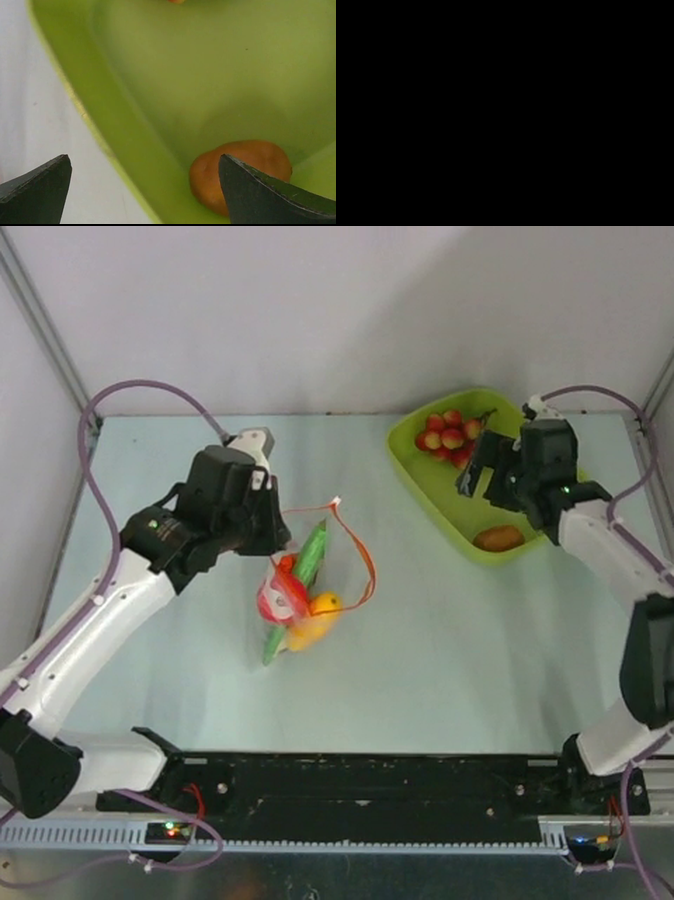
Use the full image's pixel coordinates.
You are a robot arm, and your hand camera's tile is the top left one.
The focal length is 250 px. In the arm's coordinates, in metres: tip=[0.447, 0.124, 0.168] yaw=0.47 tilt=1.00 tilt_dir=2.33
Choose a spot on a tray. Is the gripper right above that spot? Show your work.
Tray: at (141, 65)
Where the gripper would land: (196, 152)
Offset right in the picture ~ -0.065 m
Offset up in the picture ~ 0.105 m
Picture right, in the arm's axes = (cos(yaw), sin(yaw)) = (cos(0.47), sin(0.47)) = (0.892, 0.453)
Picture up, in the arm's axes = (-sin(yaw), cos(yaw)) = (-0.453, 0.892)
Move = offset right * picture right + offset up * picture up = -0.065 * (0.892, 0.453) + 0.105 * (-0.453, 0.892) = (-0.106, 0.064) m
Target = tip + move = (0.447, 0.124) + (-0.106, 0.064) = (0.341, 0.188) m
Length of the move = sqrt((-0.106)**2 + 0.064**2) = 0.124 m
Lined up (within 0.02 m)? 0.124 >= 0.02, so no
